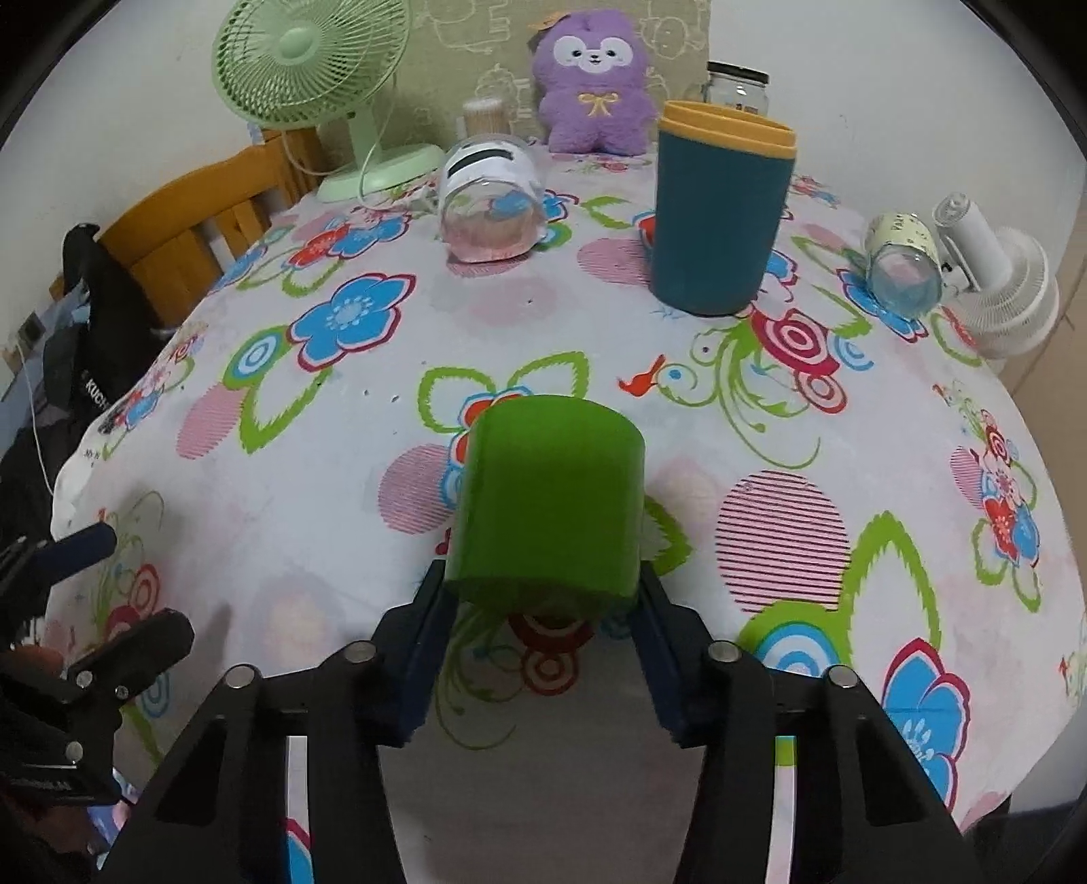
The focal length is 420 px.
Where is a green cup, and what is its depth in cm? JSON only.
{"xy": [545, 538], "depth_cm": 8.7}
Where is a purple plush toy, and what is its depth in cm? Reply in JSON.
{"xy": [579, 117], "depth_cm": 35.2}
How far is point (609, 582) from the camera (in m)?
0.087
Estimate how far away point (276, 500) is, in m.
0.153
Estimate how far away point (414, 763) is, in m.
0.098
